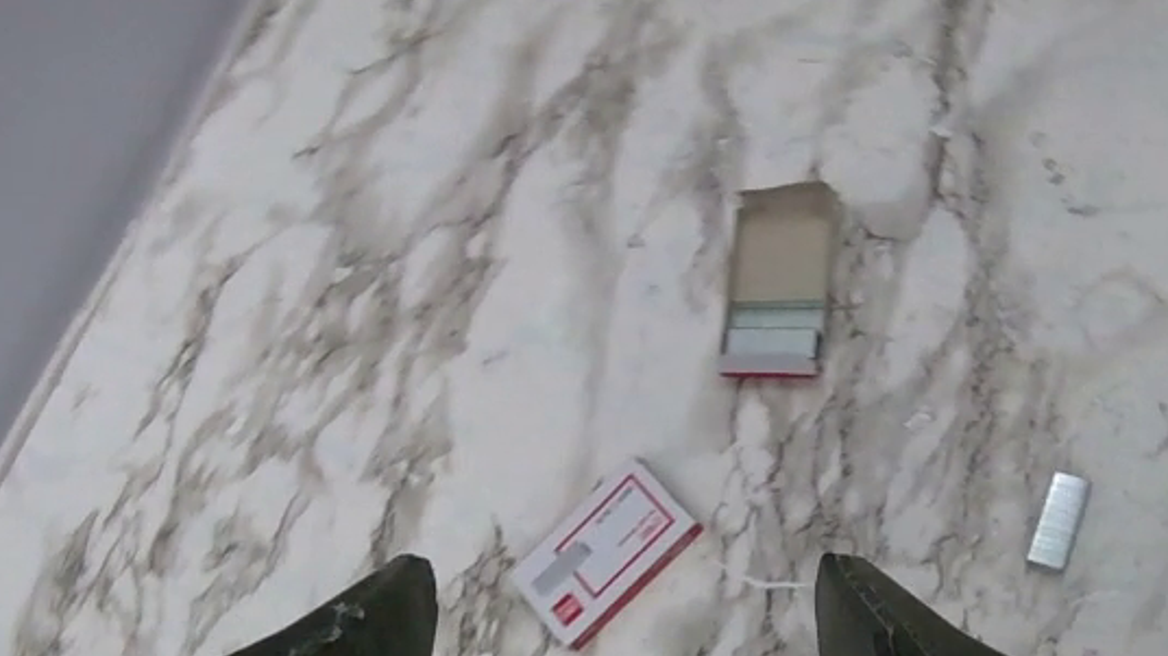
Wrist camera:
What is the maximum extent of the small white box at (x=624, y=532)?
(1) 0.066 m
(2) 0.009 m
(3) 0.017 m
(4) 0.034 m
(1) 0.066 m
How much is the width of the small white box at (x=624, y=532)?
(1) 0.024 m
(2) 0.041 m
(3) 0.069 m
(2) 0.041 m
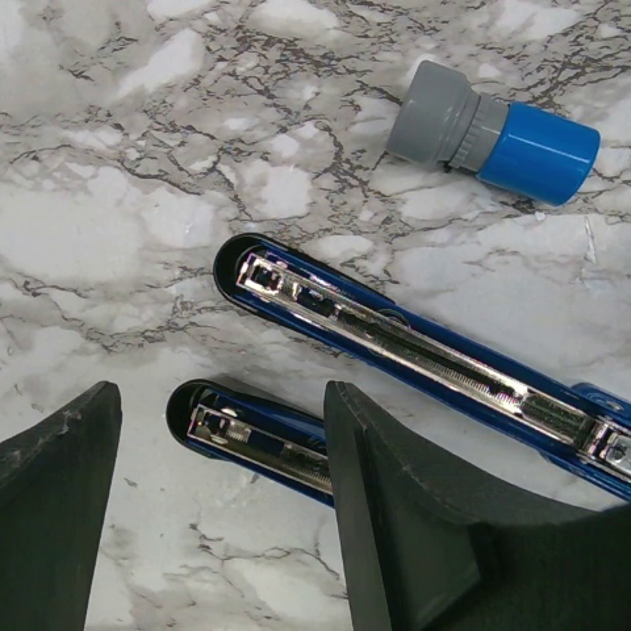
What is the maximum extent of the blue-capped cylinder?
(1) 0.029 m
(2) 0.137 m
(3) 0.064 m
(3) 0.064 m
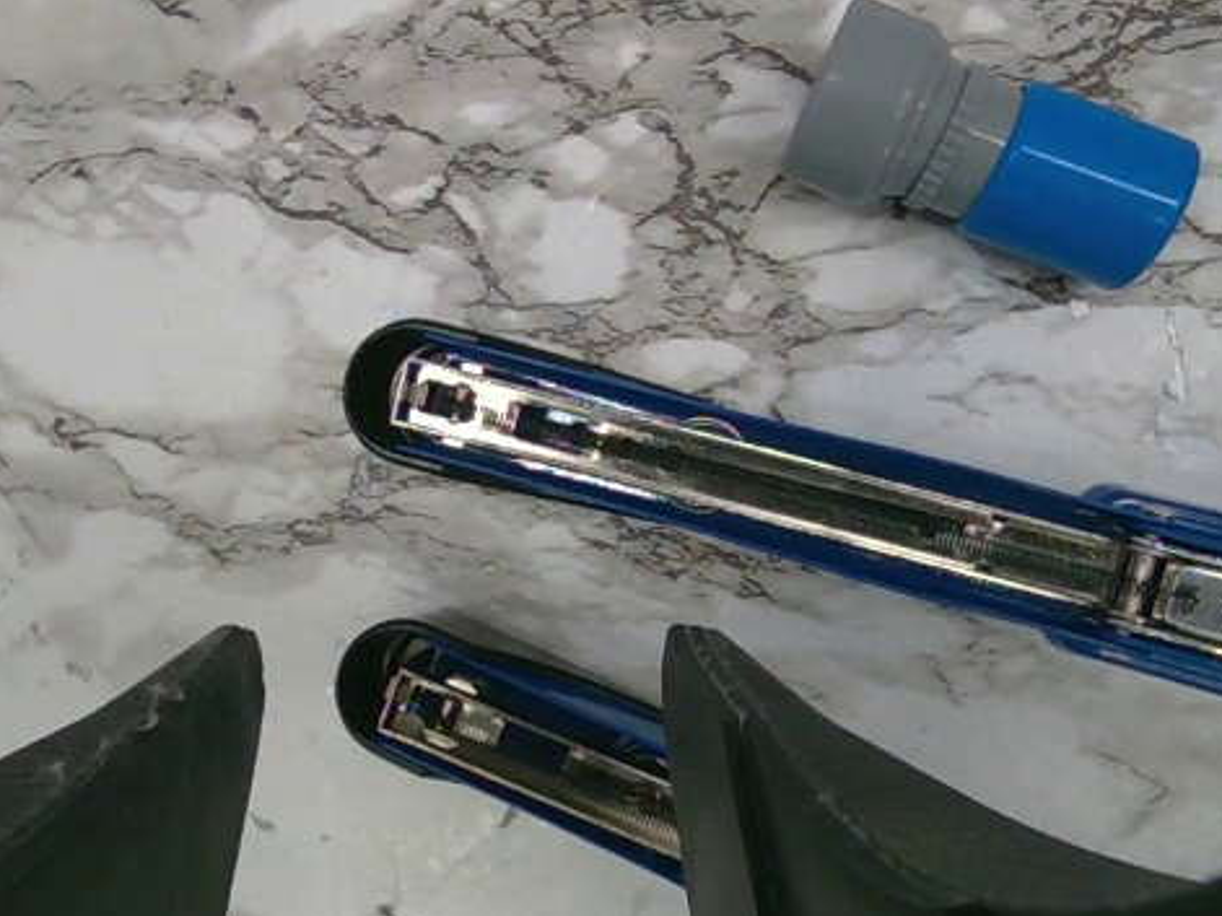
What is the maximum extent of the small blue-capped grey cylinder?
(1) 0.064 m
(2) 0.039 m
(1) 0.064 m
